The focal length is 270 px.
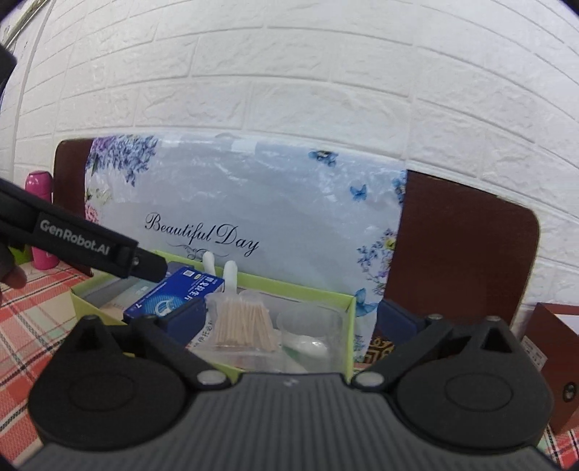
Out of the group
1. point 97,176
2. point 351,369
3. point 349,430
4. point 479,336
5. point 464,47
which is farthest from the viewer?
point 97,176

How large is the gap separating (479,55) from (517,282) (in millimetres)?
304

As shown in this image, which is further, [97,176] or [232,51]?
[97,176]

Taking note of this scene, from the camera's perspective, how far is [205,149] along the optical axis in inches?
12.05

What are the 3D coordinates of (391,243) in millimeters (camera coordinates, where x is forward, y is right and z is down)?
(283, 112, 10)

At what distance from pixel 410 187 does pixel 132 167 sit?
0.36 metres

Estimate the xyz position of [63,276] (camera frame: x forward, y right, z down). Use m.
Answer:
(0.363, -0.420, 0.080)

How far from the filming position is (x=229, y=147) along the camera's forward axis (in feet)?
0.98

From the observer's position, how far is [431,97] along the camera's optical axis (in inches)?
10.23

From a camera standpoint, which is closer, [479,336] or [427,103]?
[479,336]

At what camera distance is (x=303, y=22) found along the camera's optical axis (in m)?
0.27

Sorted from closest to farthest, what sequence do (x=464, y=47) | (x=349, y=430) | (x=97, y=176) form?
(x=349, y=430), (x=464, y=47), (x=97, y=176)

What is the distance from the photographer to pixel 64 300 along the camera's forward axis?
0.30m

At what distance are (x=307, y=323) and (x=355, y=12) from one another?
403mm

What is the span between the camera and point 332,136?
29.6 centimetres

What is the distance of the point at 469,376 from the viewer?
0.05 metres

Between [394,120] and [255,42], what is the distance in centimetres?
20.6

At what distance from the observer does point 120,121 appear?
0.35 meters

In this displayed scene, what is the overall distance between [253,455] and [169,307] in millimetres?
217

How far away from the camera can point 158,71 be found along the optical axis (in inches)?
12.68

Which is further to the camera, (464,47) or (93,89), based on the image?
(93,89)

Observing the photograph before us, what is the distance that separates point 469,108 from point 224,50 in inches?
12.92

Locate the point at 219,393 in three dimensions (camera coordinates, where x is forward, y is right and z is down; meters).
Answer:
(0.051, -0.016, 0.035)
